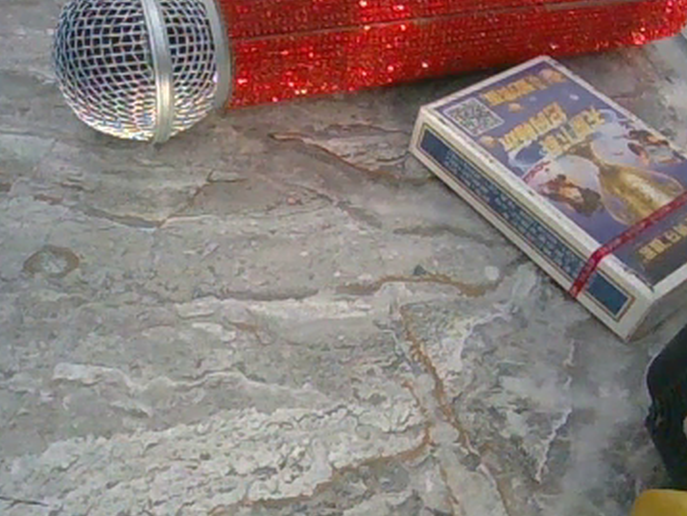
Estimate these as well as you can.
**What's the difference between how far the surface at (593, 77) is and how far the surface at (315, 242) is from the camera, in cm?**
7.3 centimetres

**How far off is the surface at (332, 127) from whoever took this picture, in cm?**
25.3 centimetres

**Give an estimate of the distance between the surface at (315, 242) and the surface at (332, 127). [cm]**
5.2 centimetres

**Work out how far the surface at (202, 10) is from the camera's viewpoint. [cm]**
20.9 centimetres

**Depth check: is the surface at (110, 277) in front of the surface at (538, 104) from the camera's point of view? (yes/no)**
yes

